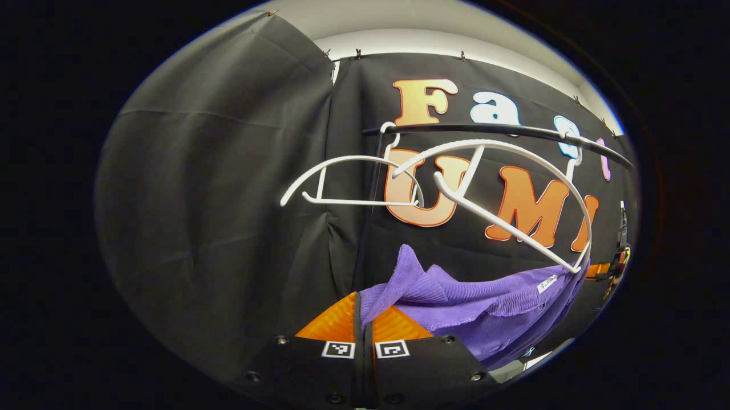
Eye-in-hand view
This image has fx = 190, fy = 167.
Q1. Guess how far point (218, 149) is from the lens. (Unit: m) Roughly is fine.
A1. ~0.33 m

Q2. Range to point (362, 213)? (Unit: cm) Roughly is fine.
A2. ~81 cm

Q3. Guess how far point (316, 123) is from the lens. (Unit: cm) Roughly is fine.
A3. ~70 cm

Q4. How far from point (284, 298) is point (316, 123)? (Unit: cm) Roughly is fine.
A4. ~86 cm

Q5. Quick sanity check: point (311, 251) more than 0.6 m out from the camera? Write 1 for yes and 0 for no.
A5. 1

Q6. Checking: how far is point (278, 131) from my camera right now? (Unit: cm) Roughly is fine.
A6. ~52 cm

